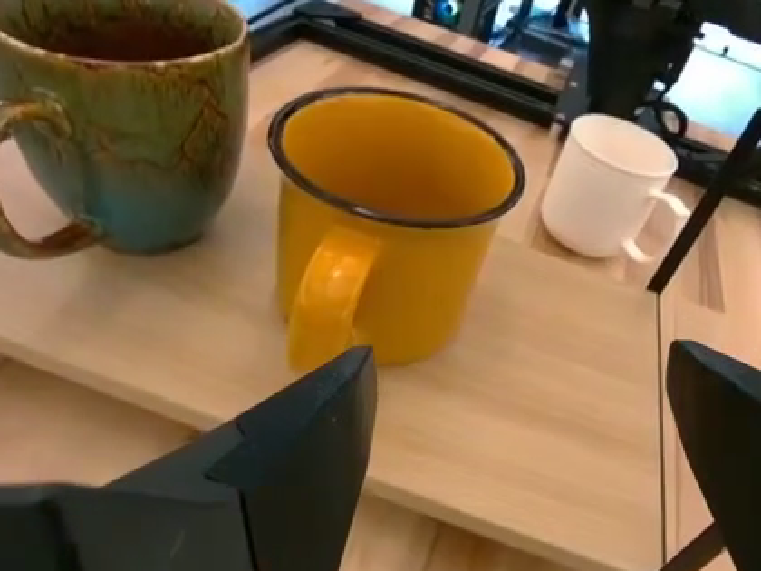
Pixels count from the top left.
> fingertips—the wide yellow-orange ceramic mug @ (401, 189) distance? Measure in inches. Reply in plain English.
8.6 in, roughly.
